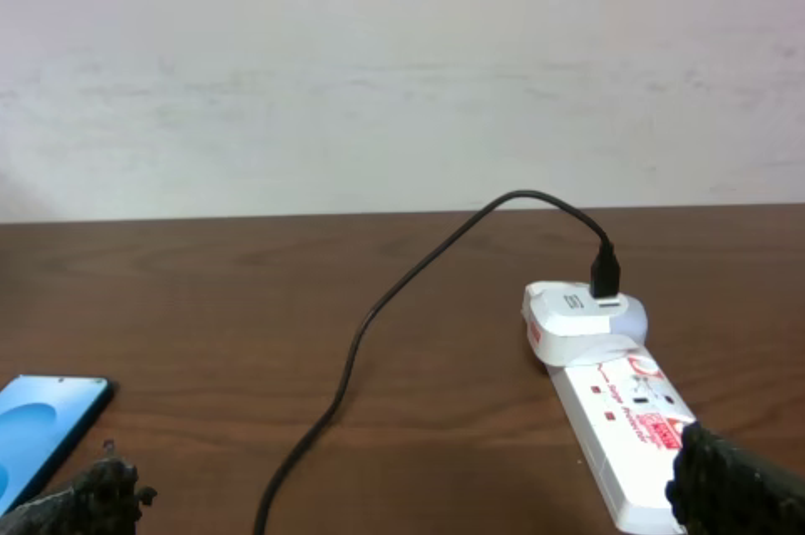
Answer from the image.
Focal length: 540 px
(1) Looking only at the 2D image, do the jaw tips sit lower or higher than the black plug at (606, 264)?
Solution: Lower
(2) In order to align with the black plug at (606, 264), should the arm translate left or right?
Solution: Right
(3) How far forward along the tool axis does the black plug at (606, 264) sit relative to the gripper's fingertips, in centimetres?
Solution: About 24 cm
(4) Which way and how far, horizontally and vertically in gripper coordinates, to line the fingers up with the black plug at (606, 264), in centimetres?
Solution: 13 cm to the right, 5 cm down
